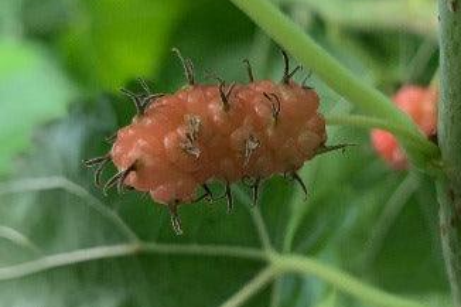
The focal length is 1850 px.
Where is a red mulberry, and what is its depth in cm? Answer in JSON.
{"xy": [217, 137], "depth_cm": 19.1}
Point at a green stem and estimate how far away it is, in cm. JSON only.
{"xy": [276, 26], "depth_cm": 19.5}
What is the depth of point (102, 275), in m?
0.258
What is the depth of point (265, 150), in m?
0.190
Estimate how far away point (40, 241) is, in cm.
25.9
